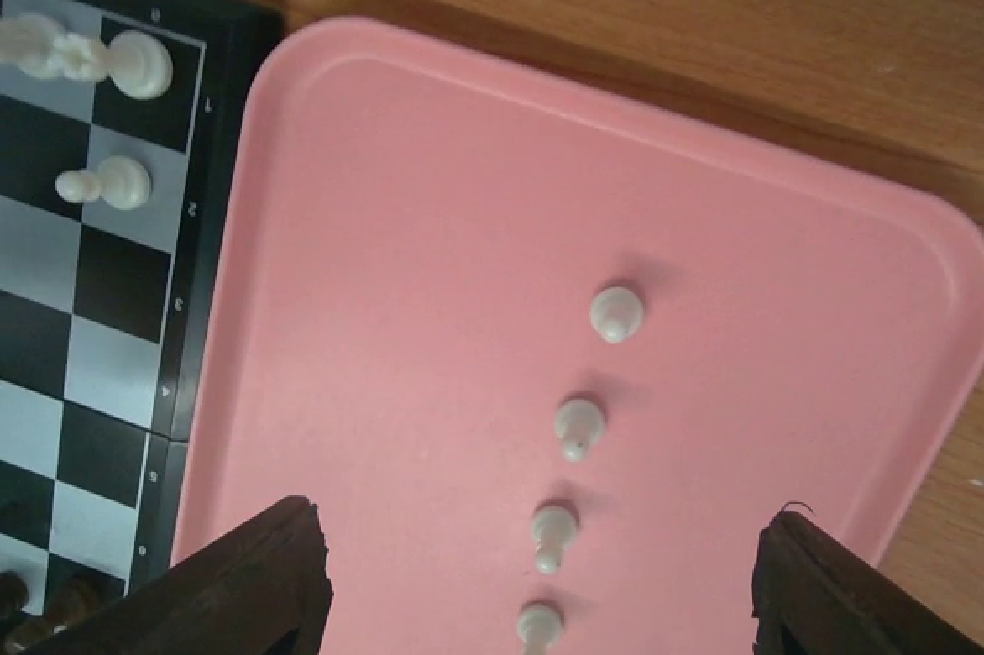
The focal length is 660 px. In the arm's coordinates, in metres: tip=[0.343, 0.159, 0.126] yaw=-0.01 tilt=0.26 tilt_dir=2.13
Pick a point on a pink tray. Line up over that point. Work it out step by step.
Pink tray: at (439, 200)
Spot straight below the gripper: (598, 341)
Gap right in the picture ≈ -0.049 m
Gap up in the picture ≈ 0.041 m
Picture right, in the arm's axes = (cos(yaw), sin(yaw)) = (cos(-0.01), sin(-0.01)) = (1.000, -0.010)
Picture up, in the arm's axes = (-sin(yaw), cos(yaw)) = (0.010, 1.000)
Move = gap right × picture right + gap up × picture up = -0.049 × (1.000, -0.010) + 0.041 × (0.010, 1.000) = (-0.049, 0.041) m
New position = tip + move = (0.343, 0.159) + (-0.049, 0.041) = (0.294, 0.200) m
Length of the move = √((-0.049)² + 0.041²) = 0.064 m
Lined up to begin with (within 0.02 m)? 0.064 ≥ 0.02, so no
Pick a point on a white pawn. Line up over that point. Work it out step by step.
White pawn: at (121, 180)
Spot straight below the gripper: (598, 341)
Gap right in the picture ≈ -0.140 m
Gap up in the picture ≈ 0.048 m
Picture right, in the arm's axes = (cos(yaw), sin(yaw)) = (cos(-0.01), sin(-0.01)) = (1.000, -0.010)
Picture up, in the arm's axes = (-sin(yaw), cos(yaw)) = (0.010, 1.000)
Move = gap right × picture right + gap up × picture up = -0.140 × (1.000, -0.010) + 0.048 × (0.010, 1.000) = (-0.140, 0.049) m
New position = tip + move = (0.343, 0.159) + (-0.140, 0.049) = (0.203, 0.208) m
Length of the move = √((-0.140)² + 0.049²) = 0.148 m
Lined up to begin with (within 0.02 m)? 0.148 ≥ 0.02, so no
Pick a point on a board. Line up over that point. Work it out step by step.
Board: at (106, 286)
Spot straight below the gripper: (598, 341)
Gap right in the picture ≈ -0.158 m
Gap up in the picture ≈ 0.013 m
Picture right, in the arm's axes = (cos(yaw), sin(yaw)) = (cos(-0.01), sin(-0.01)) = (1.000, -0.010)
Picture up, in the arm's axes = (-sin(yaw), cos(yaw)) = (0.010, 1.000)
Move = gap right × picture right + gap up × picture up = -0.158 × (1.000, -0.010) + 0.013 × (0.010, 1.000) = (-0.158, 0.015) m
New position = tip + move = (0.343, 0.159) + (-0.158, 0.015) = (0.185, 0.174) m
Length of the move = √((-0.158)² + 0.015²) = 0.159 m
Lined up to begin with (within 0.02 m)? 0.159 ≥ 0.02, so no
